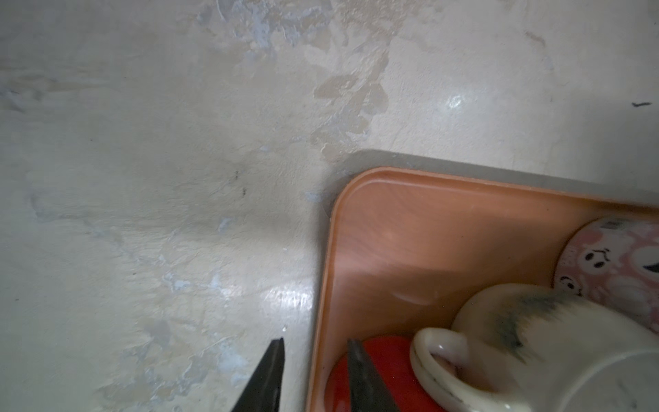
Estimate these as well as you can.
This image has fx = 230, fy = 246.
(1) What margin of depth does the spot at (413,206) have over the spot at (435,391), in metres? No need to be exact.
Solution: 0.04 m farther.
(2) Looking at this photo, what's the depth of the spot at (472,55), in metres? No need to be exact.
Solution: It's roughly 0.16 m from the lens.
(3) How far off is the spot at (472,55) from the spot at (413,206), in metres? No need to be exact.
Solution: 0.10 m or so.
(4) Distance, the spot at (435,391) to the spot at (152,184), in metres? No need to be exact.
Solution: Somewhere around 0.19 m.
(5) how far away is the spot at (261,108) from the camera in this shot
(in metres) No need to be exact.
Solution: Roughly 0.15 m.
(6) Tell me the distance between the camera and the spot at (119,328). (in metres) No need to be exact.
Solution: About 0.15 m.
